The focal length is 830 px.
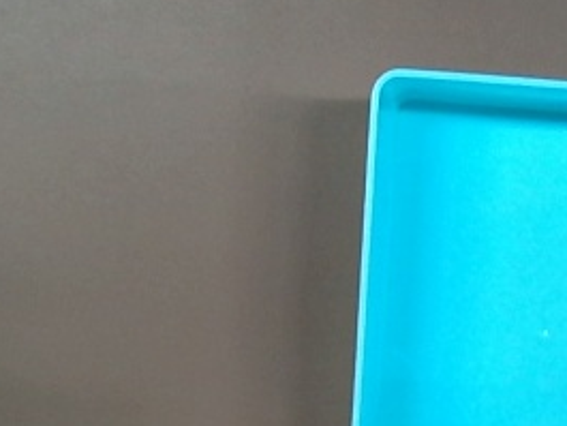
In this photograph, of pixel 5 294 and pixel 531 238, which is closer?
pixel 531 238

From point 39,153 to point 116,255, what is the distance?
0.272ft

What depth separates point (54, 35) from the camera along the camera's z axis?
579mm

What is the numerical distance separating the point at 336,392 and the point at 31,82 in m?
0.288

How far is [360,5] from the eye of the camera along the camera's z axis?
545mm

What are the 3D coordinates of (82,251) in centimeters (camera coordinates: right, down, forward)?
(-13.4, 2.8, 58.9)

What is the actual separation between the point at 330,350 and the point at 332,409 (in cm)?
4.3

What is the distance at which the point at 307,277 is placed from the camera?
56.6 centimetres

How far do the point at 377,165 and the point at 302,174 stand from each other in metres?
0.105

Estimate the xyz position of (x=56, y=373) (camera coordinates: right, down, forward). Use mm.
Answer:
(-158, 114, 601)

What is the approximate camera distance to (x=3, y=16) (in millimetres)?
583

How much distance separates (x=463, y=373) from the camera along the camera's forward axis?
554 millimetres

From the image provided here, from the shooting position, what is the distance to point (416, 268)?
55.3 cm

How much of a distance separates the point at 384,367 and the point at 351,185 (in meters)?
0.125

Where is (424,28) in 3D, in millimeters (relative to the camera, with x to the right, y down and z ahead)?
(91, -116, 540)

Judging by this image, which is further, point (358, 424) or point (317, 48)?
point (317, 48)

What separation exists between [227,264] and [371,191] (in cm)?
15.7

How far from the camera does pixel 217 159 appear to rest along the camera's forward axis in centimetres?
56.9

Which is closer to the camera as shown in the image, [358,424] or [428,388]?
[358,424]

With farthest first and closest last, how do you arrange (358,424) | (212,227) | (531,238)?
(212,227)
(531,238)
(358,424)

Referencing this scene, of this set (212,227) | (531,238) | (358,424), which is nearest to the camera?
(358,424)

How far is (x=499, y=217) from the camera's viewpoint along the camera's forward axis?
541 millimetres

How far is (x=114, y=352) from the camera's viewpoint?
0.592 m
